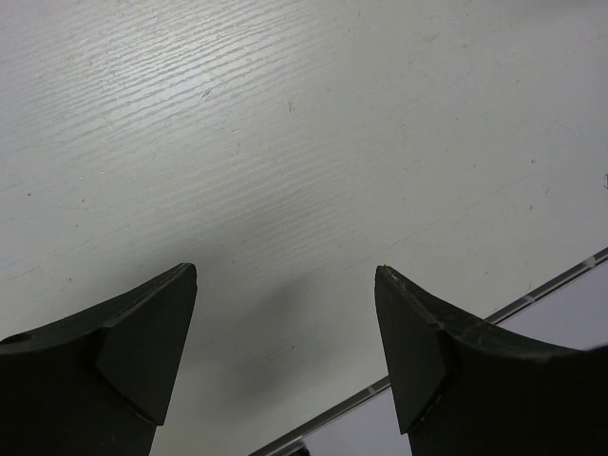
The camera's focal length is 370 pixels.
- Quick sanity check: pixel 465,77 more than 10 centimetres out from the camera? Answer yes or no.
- Yes.
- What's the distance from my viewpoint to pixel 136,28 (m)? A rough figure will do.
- Maybe 0.19 metres.
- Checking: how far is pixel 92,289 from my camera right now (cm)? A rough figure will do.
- Approximately 21 centimetres.
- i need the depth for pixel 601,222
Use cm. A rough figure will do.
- About 31 centimetres from the camera.
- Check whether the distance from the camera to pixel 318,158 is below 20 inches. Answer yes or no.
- Yes.
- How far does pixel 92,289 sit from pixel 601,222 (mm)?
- Close to 383 millimetres.
